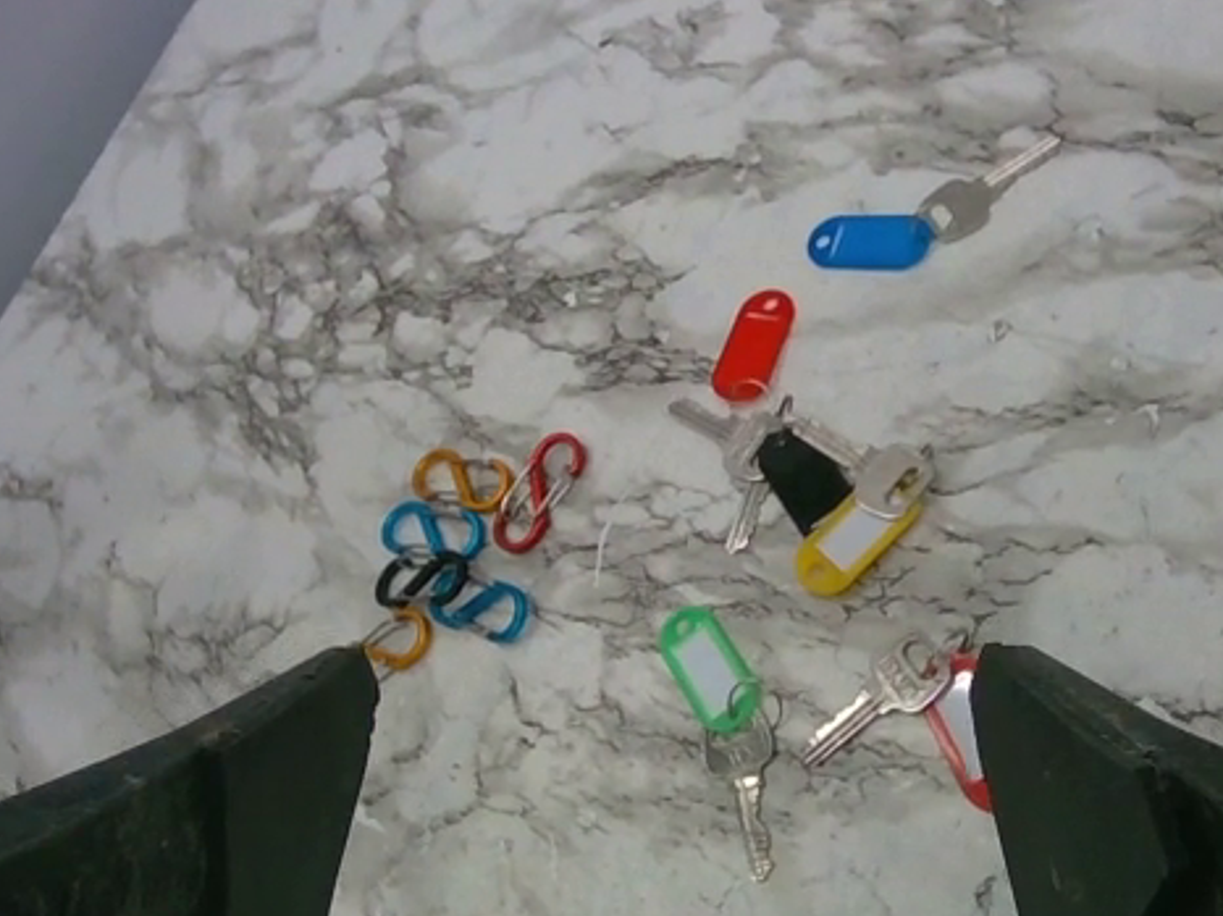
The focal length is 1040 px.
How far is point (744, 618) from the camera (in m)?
0.344
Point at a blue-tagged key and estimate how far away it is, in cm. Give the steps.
Pixel: (856, 242)
Opposite edges: (809, 242), (930, 242)
Size in the image = 930 − 809 = 121 px
Actual size ≈ 4.6 cm
Distance = focal length × actual size / size in the image = 1040 × 4.6 / 121 = 39.5 cm
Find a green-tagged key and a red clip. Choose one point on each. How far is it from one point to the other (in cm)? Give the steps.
Green-tagged key: at (717, 678), depth ≈ 33.8 cm
Red clip: at (547, 492), depth ≈ 40.2 cm
Offset in the image plane ≈ 9.2 cm
Depth offset = 40.2 − 33.8 = 6.4 cm
Distance = √(offset in the image plane² + depth offset²) = √(9.2² + 6.4²) = 11.2 cm
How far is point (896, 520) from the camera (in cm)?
32.7
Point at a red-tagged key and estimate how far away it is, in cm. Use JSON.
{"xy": [762, 321], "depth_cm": 38.2}
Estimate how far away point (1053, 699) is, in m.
0.119
